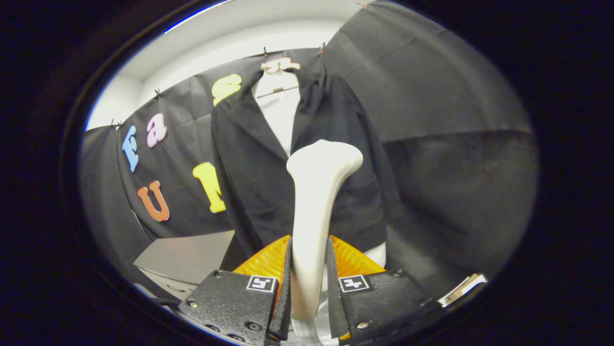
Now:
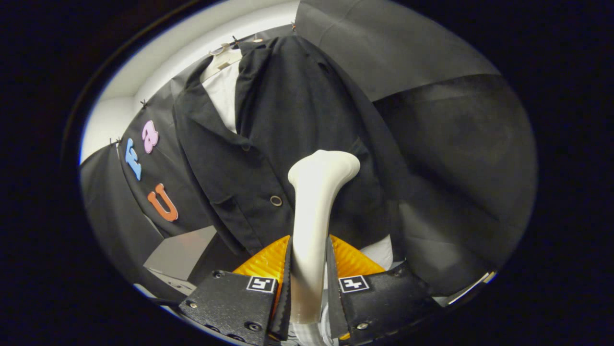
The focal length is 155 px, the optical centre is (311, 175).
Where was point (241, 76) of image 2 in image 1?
[301, 109]
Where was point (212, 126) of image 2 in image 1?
[271, 146]
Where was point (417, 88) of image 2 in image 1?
[415, 138]
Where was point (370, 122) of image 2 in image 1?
[383, 163]
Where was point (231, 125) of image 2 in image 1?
[287, 148]
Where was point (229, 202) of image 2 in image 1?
[270, 213]
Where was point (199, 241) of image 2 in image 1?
[208, 248]
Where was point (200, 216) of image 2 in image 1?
[194, 222]
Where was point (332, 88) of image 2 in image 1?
[363, 135]
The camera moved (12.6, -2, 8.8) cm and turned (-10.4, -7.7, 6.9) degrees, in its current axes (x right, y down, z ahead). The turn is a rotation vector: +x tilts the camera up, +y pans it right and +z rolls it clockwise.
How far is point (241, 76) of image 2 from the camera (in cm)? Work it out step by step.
Match in image 1: (301, 109)
Lens distortion: too large to triangulate
Estimated depth ≈ 20.6 cm
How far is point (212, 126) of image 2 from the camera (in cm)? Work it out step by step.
Match in image 1: (271, 146)
Lens distortion: too large to triangulate
Estimated depth ≈ 23.1 cm
